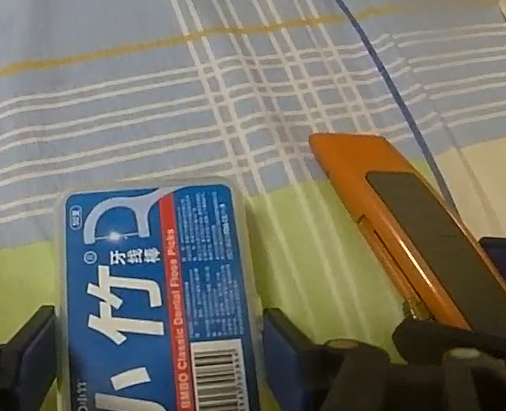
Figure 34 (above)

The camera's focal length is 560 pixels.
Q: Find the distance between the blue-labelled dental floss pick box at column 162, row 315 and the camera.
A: 14.0 cm
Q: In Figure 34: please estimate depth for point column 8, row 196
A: 18.2 cm
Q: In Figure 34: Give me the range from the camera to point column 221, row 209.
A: 15.5 cm
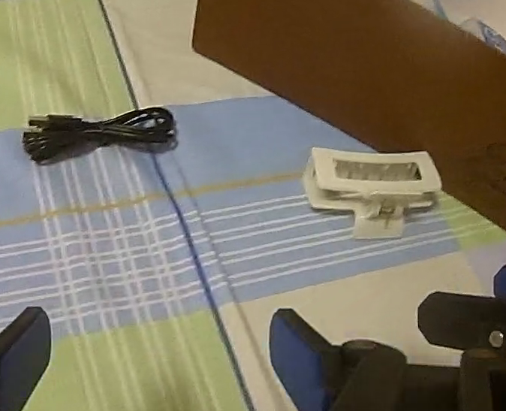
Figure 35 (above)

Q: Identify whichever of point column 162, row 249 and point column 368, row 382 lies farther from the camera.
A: point column 162, row 249
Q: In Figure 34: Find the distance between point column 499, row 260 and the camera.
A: 17.9 cm
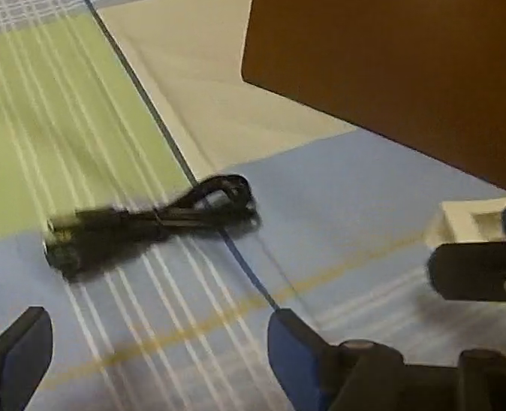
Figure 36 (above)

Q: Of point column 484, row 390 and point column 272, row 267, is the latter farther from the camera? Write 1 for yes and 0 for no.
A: 1
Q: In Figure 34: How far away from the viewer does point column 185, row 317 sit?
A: 14.0 cm
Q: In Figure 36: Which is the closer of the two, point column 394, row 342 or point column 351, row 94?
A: point column 394, row 342
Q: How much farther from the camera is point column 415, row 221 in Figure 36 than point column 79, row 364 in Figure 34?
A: 14.1 cm
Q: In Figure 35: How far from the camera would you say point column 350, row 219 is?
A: 34.9 cm
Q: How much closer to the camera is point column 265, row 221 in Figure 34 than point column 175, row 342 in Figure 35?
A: 9.0 cm
